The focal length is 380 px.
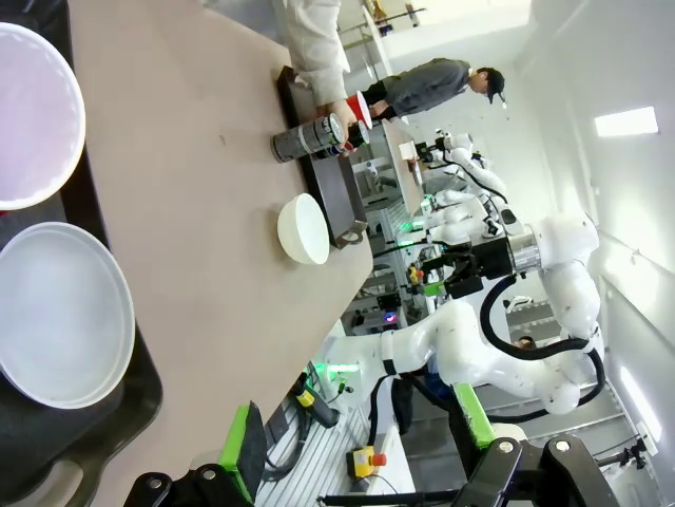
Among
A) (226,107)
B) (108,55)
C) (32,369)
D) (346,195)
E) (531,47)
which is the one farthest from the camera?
(531,47)

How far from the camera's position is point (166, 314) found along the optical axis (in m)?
0.362

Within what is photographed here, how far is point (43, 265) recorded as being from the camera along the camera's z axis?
230 millimetres

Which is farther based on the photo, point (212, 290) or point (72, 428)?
point (212, 290)

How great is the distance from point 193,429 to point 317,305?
0.374 m

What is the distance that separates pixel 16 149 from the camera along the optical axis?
0.165m

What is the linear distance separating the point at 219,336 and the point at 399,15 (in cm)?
400.7

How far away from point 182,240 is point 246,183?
178 millimetres

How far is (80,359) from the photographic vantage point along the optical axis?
240mm

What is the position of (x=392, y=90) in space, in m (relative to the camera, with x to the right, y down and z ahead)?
(0.414, -1.110, 2.293)

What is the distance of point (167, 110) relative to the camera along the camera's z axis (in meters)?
0.413

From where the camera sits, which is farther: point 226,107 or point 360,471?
point 360,471

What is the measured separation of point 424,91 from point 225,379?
233.0 centimetres

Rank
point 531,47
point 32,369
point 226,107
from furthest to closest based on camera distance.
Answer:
point 531,47 > point 226,107 > point 32,369

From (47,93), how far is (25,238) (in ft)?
0.342

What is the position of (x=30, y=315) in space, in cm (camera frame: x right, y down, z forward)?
(-21.3, 3.8, 21.2)

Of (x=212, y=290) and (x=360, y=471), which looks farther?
(x=360, y=471)

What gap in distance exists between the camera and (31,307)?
0.214 meters

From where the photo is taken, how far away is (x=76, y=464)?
21.3cm

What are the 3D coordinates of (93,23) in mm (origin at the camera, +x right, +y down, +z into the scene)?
(-254, -257, 299)

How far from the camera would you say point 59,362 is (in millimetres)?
224

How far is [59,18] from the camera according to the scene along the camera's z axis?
9.02 inches

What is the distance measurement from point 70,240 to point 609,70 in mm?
3650
